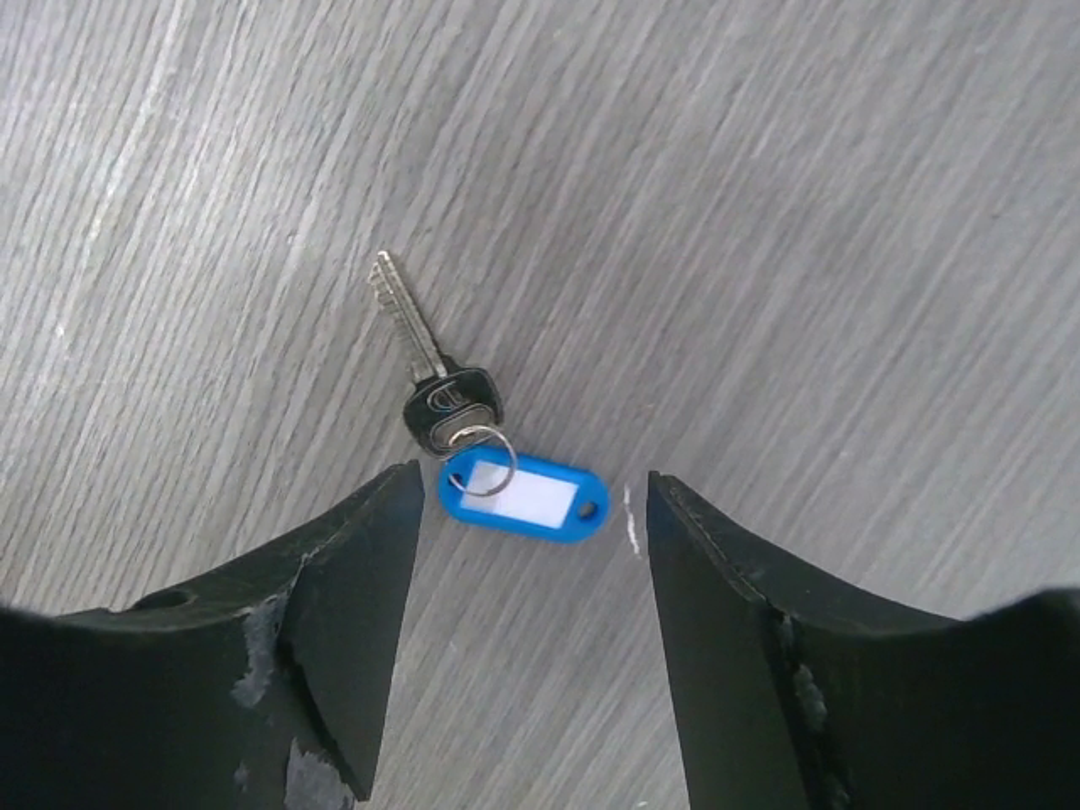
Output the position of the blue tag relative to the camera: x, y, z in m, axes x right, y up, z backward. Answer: 0.003, -0.026, -0.180
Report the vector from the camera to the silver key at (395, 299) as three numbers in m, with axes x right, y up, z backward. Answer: -0.035, 0.025, -0.155
